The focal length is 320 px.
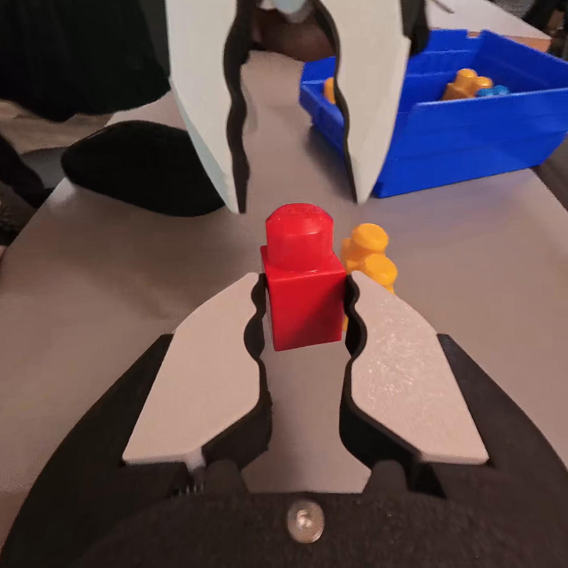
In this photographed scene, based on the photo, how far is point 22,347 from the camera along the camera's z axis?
22.4 cm

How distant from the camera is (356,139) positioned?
0.389 feet

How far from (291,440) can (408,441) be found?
0.467 feet

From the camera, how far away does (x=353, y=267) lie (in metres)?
0.229

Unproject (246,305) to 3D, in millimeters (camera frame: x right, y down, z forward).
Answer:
(-12, 7, 106)

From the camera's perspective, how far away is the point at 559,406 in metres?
0.203

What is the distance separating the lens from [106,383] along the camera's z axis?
0.687 ft

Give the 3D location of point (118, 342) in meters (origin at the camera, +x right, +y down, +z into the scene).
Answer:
(-0.114, 0.041, 0.229)

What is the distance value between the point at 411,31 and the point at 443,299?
206 millimetres

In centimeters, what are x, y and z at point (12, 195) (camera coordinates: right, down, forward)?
(-22.4, -7.2, 28.5)

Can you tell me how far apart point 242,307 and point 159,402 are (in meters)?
0.039

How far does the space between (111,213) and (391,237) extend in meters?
0.271

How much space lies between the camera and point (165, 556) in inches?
1.78

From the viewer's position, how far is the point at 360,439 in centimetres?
6.9

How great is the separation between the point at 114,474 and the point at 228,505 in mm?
24

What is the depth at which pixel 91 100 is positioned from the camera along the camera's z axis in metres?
0.290

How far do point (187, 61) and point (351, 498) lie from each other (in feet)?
0.482

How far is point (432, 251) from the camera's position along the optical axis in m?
0.301
